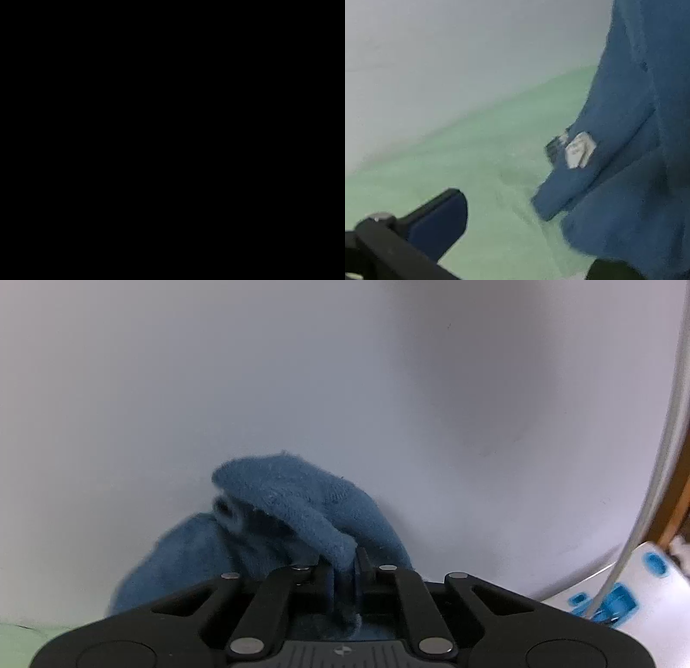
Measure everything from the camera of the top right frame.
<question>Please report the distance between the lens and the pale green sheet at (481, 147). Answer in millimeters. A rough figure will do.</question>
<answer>444</answer>
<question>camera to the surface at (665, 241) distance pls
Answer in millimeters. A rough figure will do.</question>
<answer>258</answer>
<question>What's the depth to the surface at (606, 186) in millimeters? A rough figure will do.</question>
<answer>280</answer>
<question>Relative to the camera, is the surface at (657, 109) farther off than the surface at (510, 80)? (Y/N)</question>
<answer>N</answer>
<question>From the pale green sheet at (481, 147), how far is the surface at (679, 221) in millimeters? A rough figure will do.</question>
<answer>248</answer>
